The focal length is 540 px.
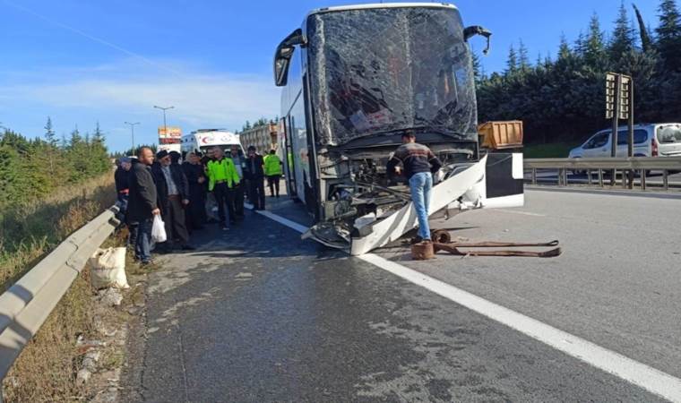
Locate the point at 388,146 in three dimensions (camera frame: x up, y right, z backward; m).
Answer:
(0.84, 0.73, -8.20)

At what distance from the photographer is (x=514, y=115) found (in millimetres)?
46781

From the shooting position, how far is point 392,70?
8.10 m

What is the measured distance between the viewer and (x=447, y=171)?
320 inches

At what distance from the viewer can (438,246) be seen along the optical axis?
704cm

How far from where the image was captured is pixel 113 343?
449 cm

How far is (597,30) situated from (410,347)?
223 feet

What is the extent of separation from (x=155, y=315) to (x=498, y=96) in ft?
157

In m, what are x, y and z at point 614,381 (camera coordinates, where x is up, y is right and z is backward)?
(-1.09, 1.65, -3.23)

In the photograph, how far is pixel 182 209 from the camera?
31.1 ft

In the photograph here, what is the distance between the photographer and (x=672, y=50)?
41.6 metres

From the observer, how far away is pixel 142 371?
3.91 m

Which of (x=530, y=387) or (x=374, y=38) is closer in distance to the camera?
(x=530, y=387)

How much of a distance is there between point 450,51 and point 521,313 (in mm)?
4904

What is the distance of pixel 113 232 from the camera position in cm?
870

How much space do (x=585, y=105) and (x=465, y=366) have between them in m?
41.6

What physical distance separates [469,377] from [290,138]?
10968mm

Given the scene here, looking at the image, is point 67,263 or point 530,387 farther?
point 67,263

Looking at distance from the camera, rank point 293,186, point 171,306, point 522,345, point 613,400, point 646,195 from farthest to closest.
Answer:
point 293,186, point 646,195, point 171,306, point 522,345, point 613,400

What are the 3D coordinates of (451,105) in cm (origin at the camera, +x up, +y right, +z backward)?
(149, 171, -830)

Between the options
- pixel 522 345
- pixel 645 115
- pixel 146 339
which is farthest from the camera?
pixel 645 115

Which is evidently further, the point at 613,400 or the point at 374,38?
the point at 374,38

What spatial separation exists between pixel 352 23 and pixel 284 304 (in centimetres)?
462
